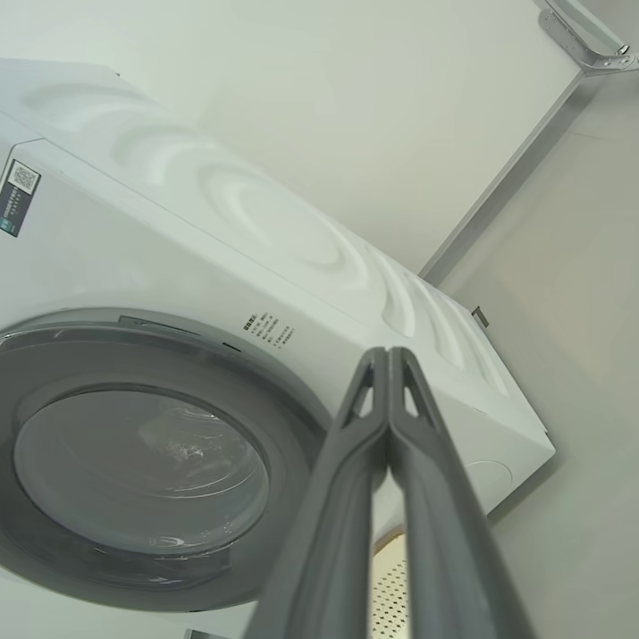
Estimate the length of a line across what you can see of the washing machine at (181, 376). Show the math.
Physical span ≈ 60.6 cm
Opposite edges: (122, 607), (237, 158)
Span in pixels = √((237 - 122)² + (607 - 158)²) = 463 px
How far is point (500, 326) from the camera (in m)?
0.830
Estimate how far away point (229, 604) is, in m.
0.574
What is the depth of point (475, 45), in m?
0.883
